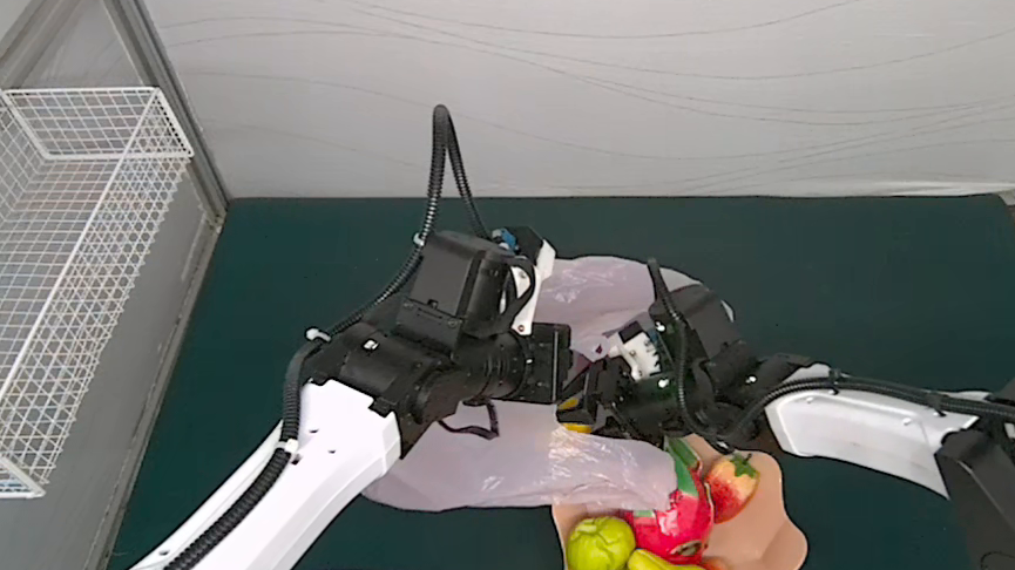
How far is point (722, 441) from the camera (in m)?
0.720
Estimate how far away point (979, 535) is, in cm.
52.5
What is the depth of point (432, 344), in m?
0.608
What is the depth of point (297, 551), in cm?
48.8
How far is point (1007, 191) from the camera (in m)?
1.279
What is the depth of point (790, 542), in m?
0.869
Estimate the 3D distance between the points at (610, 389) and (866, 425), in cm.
26.9
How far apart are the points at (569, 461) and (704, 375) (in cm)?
14.0
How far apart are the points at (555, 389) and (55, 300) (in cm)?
37.3
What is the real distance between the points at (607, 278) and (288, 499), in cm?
56.7
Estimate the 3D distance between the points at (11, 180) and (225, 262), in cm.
42.2
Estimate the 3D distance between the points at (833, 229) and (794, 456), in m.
0.617
